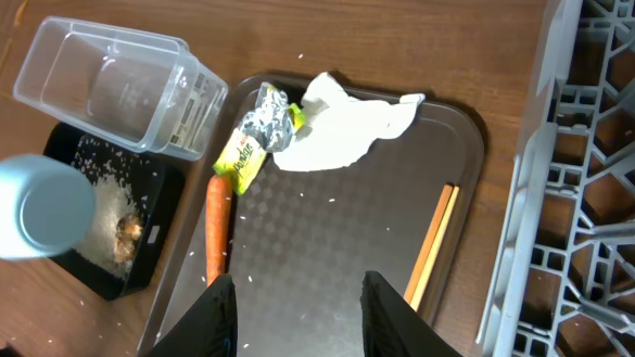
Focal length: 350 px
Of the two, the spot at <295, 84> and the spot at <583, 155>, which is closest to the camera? spot at <583, 155>
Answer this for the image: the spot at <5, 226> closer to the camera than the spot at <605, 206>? No
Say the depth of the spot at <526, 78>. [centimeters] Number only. 32.2
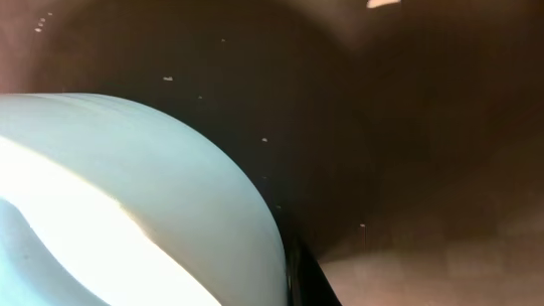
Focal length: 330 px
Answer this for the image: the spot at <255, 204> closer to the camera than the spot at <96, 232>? Yes
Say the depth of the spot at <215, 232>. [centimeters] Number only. 6.8
